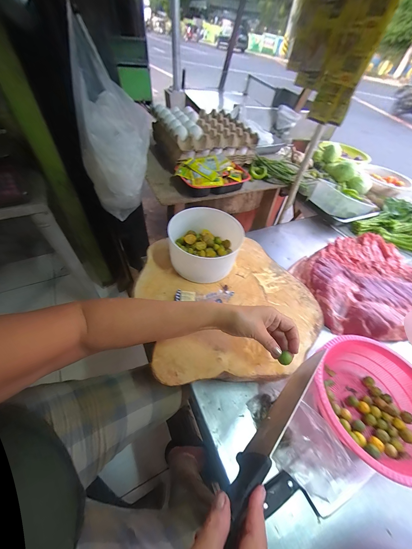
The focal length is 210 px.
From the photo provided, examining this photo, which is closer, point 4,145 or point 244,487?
point 244,487

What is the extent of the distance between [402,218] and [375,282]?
0.414 metres

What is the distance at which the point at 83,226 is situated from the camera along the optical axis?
1119mm

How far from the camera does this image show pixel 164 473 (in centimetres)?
82.5

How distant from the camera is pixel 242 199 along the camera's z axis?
784 millimetres

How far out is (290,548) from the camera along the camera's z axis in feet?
1.037

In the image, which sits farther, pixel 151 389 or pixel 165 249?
pixel 165 249

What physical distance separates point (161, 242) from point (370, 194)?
3.395 ft

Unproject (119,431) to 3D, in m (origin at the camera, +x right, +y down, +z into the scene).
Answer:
(-0.170, 0.314, 0.420)

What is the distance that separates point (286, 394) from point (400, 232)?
84.5cm

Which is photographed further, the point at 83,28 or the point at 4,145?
the point at 4,145

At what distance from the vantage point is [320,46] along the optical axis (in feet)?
1.743

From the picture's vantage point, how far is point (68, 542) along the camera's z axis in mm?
306

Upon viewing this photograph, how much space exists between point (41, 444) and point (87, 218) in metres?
0.985

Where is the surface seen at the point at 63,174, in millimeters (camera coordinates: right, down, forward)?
(-554, -390, 857)

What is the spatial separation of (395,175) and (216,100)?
4.798ft

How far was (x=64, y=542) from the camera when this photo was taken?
0.305 m

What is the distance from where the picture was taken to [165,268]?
1.682 feet

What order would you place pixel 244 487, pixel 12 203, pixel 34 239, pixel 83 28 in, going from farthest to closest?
pixel 34 239 > pixel 12 203 > pixel 83 28 > pixel 244 487

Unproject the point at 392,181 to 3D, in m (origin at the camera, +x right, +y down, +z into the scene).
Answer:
(0.932, -0.464, 1.040)

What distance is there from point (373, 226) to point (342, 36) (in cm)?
59.4

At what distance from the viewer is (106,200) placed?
64.9 centimetres

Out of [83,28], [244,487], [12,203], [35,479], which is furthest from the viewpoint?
[12,203]
